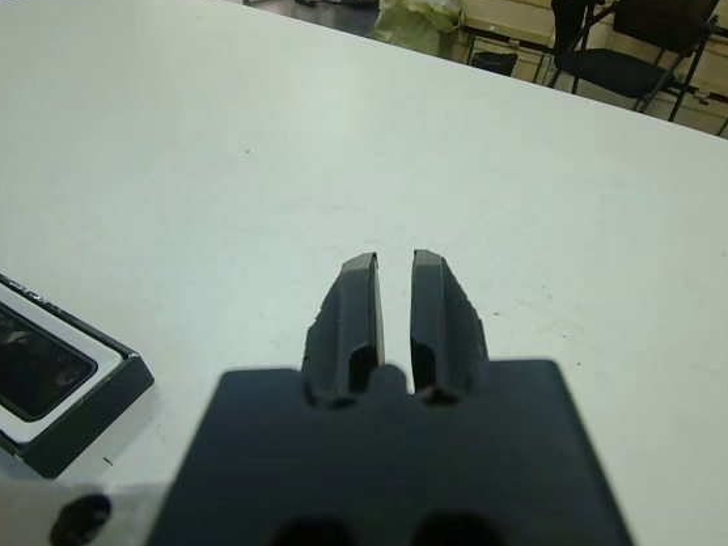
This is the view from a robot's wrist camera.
Which sits further from the lens, the point at (397,255) or the point at (407,24)?
[1] the point at (407,24)
[2] the point at (397,255)
1
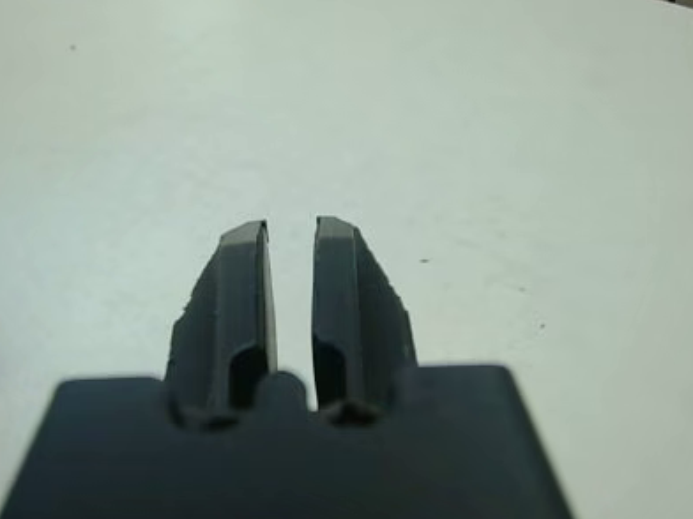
Which sits further from the lens, the point at (0,486) or the point at (115,304)?
[1] the point at (0,486)
[2] the point at (115,304)
2
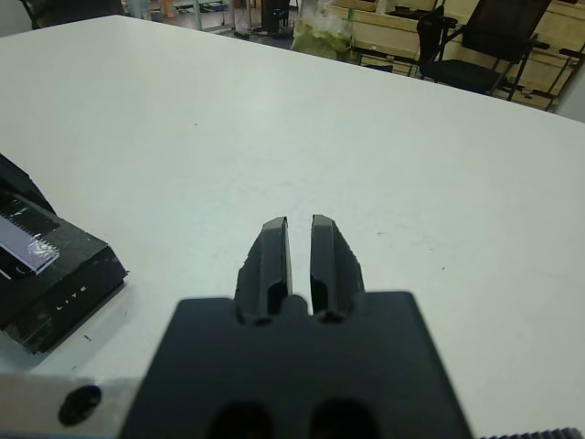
Which sits further from the lens, the point at (499,278) or the point at (82,89)?
[1] the point at (82,89)
[2] the point at (499,278)
1
